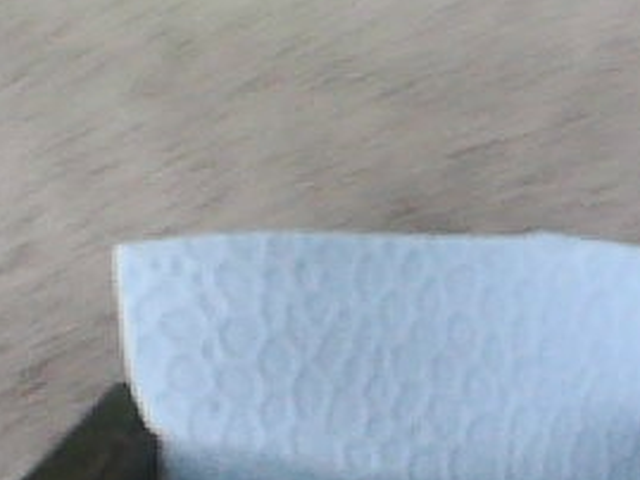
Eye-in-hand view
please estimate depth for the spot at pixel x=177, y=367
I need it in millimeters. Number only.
109
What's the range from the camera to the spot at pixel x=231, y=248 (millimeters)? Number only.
109
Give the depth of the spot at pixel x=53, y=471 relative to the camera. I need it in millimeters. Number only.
100
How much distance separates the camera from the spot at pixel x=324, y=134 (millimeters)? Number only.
275
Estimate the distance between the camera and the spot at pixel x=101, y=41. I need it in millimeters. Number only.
282
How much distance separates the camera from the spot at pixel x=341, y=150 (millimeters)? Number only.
274
